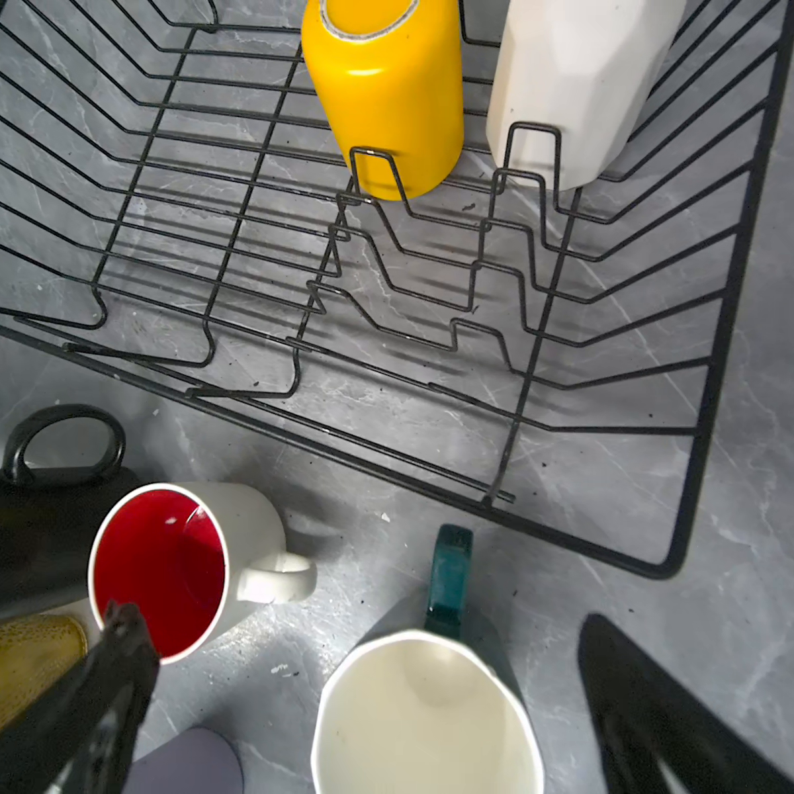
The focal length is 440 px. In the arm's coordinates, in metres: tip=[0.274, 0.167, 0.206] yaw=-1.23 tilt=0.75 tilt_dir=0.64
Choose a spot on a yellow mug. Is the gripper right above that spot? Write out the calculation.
Yellow mug: at (382, 47)
Where the gripper would land: (439, 546)
Error right in the image ~ -0.005 m
Error up in the image ~ 0.216 m
Image right, in the arm's axes = (cos(yaw), sin(yaw)) = (cos(-1.23), sin(-1.23)) = (0.334, -0.942)
Image up, in the arm's axes = (-sin(yaw), cos(yaw)) = (0.942, 0.334)
Move = error right * image right + error up * image up = -0.005 * (0.334, -0.942) + 0.216 * (0.942, 0.334) = (0.202, 0.077) m
New position = tip + move = (0.274, 0.167) + (0.202, 0.077) = (0.476, 0.244) m
Distance to move = sqrt(0.202**2 + 0.077**2) = 0.216 m
Lined up (within 0.02 m)? 0.216 >= 0.02, so no
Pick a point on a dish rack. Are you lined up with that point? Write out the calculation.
Dish rack: at (157, 260)
Where the gripper would land: (439, 546)
Error right in the image ~ -0.220 m
Error up in the image ~ 0.208 m
Image right, in the arm's axes = (cos(yaw), sin(yaw)) = (cos(-1.23), sin(-1.23)) = (0.334, -0.942)
Image up, in the arm's axes = (-sin(yaw), cos(yaw)) = (0.942, 0.334)
Move = error right * image right + error up * image up = -0.220 * (0.334, -0.942) + 0.208 * (0.942, 0.334) = (0.122, 0.277) m
New position = tip + move = (0.274, 0.167) + (0.122, 0.277) = (0.396, 0.444) m
Distance to move = sqrt(0.122**2 + 0.277**2) = 0.303 m
Lined up (within 0.02 m)? 0.303 >= 0.02, so no
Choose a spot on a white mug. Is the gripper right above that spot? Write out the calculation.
White mug: at (188, 552)
Where the gripper would land: (439, 546)
Error right in the image ~ -0.169 m
Error up in the image ~ -0.006 m
Image right, in the arm's axes = (cos(yaw), sin(yaw)) = (cos(-1.23), sin(-1.23)) = (0.334, -0.942)
Image up, in the arm's axes = (-sin(yaw), cos(yaw)) = (0.942, 0.334)
Move = error right * image right + error up * image up = -0.169 * (0.334, -0.942) + (-0.006) * (0.942, 0.334) = (-0.062, 0.157) m
New position = tip + move = (0.274, 0.167) + (-0.062, 0.157) = (0.212, 0.324) m
Distance to move = sqrt((-0.062)**2 + 0.157**2) = 0.169 m
Lined up (within 0.02 m)? 0.169 >= 0.02, so no
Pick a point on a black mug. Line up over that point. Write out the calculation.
Black mug: at (8, 566)
Where the gripper would land: (439, 546)
Error right in the image ~ -0.216 m
Error up in the image ~ -0.005 m
Image right, in the arm's axes = (cos(yaw), sin(yaw)) = (cos(-1.23), sin(-1.23)) = (0.334, -0.942)
Image up, in the arm's axes = (-sin(yaw), cos(yaw)) = (0.942, 0.334)
Move = error right * image right + error up * image up = -0.216 * (0.334, -0.942) + (-0.005) * (0.942, 0.334) = (-0.077, 0.202) m
New position = tip + move = (0.274, 0.167) + (-0.077, 0.202) = (0.197, 0.369) m
Distance to move = sqrt((-0.077)**2 + 0.202**2) = 0.216 m
Already lined up (within 0.02 m)? 0.216 >= 0.02, so no
